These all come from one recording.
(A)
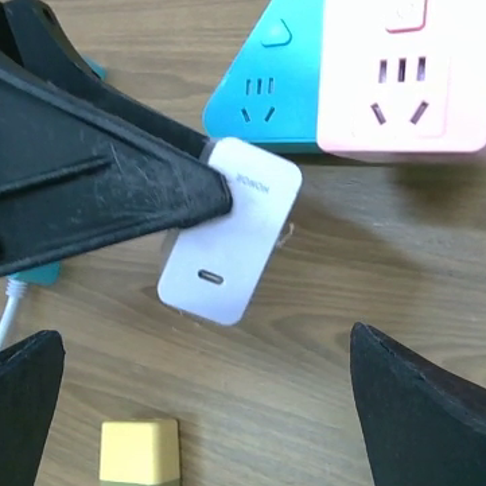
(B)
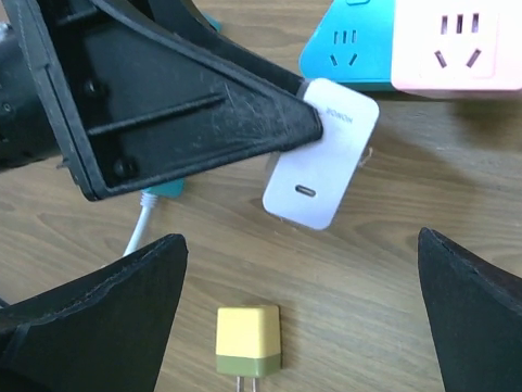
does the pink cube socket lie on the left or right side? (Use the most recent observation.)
right
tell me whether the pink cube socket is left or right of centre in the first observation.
right
